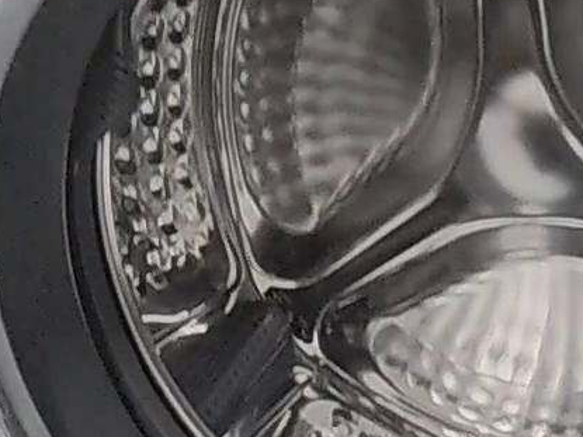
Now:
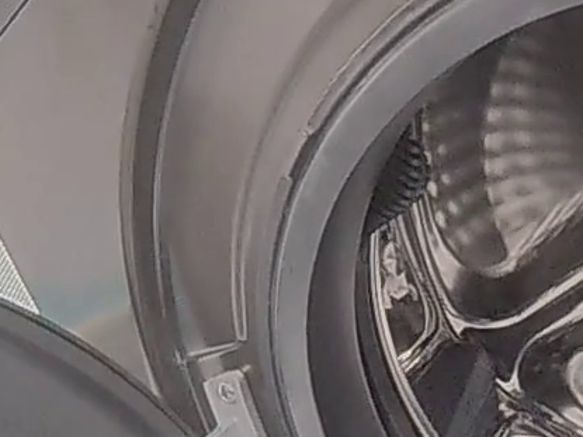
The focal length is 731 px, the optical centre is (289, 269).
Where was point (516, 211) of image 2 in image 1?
[319, 167]
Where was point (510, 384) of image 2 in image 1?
[310, 346]
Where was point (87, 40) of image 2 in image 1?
out of view
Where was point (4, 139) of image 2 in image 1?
out of view
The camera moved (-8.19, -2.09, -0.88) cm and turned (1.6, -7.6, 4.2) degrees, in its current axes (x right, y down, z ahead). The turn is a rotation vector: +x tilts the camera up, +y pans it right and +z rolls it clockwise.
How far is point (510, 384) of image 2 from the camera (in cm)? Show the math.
Same point in image 1: (310, 346)
Lens distortion: too large to triangulate
Depth by eye ≈ 57.8 cm
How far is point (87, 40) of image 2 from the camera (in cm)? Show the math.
Same point in image 1: out of view, so can't triangulate
Depth by eye ≈ 27.5 cm
